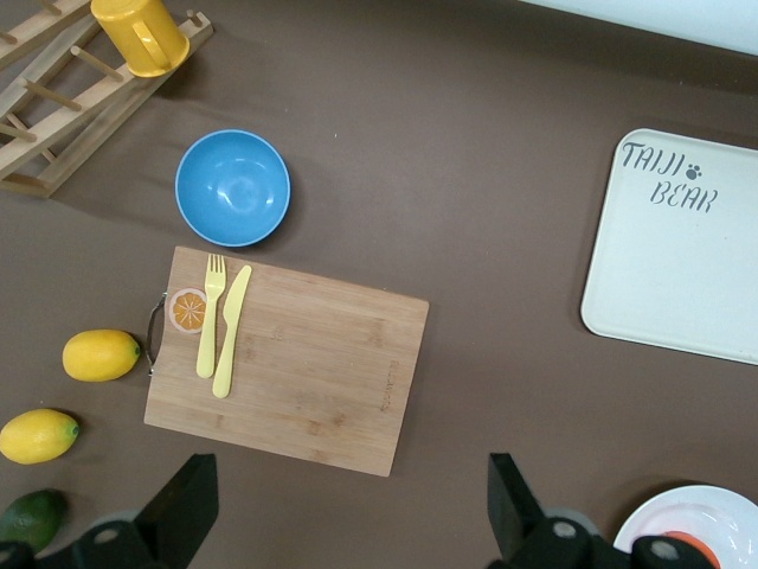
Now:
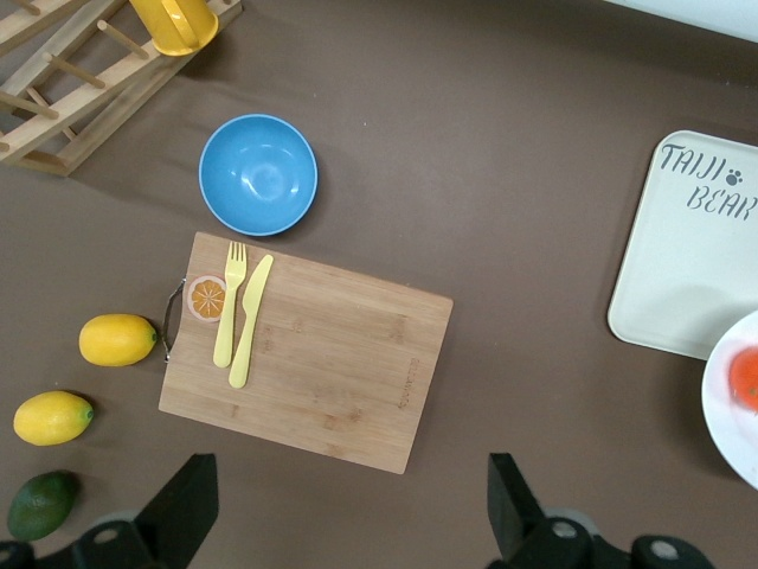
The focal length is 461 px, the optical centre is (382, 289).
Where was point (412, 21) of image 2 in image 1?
[377, 36]
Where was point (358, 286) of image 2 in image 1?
[335, 292]
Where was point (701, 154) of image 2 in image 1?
[661, 151]
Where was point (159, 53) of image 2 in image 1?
[133, 76]
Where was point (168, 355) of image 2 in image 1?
[152, 368]
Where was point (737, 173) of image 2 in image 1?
[696, 168]
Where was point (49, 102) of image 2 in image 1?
[28, 126]
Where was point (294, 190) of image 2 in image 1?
[269, 201]
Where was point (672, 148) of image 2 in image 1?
[632, 146]
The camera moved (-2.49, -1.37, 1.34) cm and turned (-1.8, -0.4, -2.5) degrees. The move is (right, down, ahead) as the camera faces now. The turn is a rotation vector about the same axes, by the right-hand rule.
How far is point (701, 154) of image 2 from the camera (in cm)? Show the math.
In image 1: (661, 151)
Lens distortion: small
Without the rotation = (661, 151) rotated by (1.8, 0.4, 2.5) degrees = (674, 147)
Parallax in x = 674 - 701 = -27 px
Pixels from centre = 674 - 382 = 292 px
Depth = (focal length * move right - pixels from centre * move ahead) / parallax = (461 * (-2.49) - 292 * 1.34) / (-27) = (-1147.89 - 391.28) / (-27) = -1539.17 / (-27) = 57.0 cm
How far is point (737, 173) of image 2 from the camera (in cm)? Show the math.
In image 1: (696, 168)
Lens distortion: small
Without the rotation = (696, 168) rotated by (1.8, 0.4, 2.5) degrees = (709, 166)
Parallax in x = 709 - 737 = -28 px
Pixels from centre = 709 - 382 = 327 px
Depth = (focal length * move right - pixels from centre * move ahead) / parallax = (461 * (-2.49) - 327 * 1.34) / (-28) = (-1147.89 - 438.18) / (-28) = -1586.07 / (-28) = 56.6 cm
